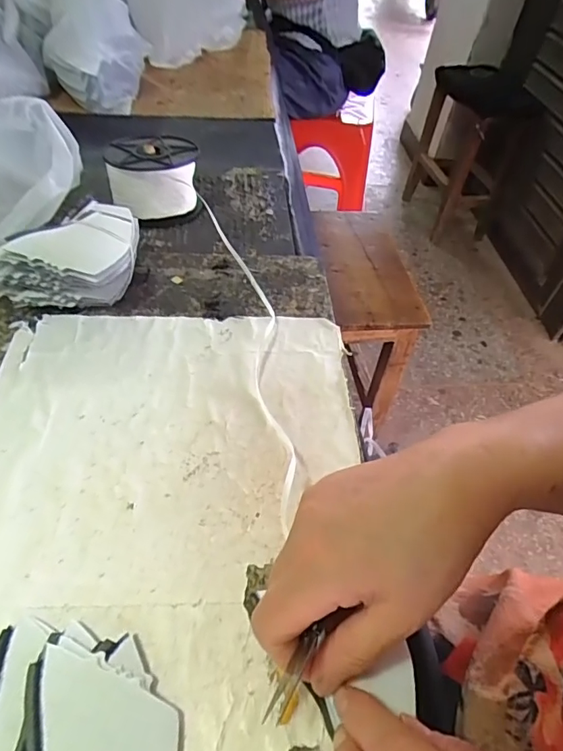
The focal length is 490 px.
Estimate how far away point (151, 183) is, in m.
0.472
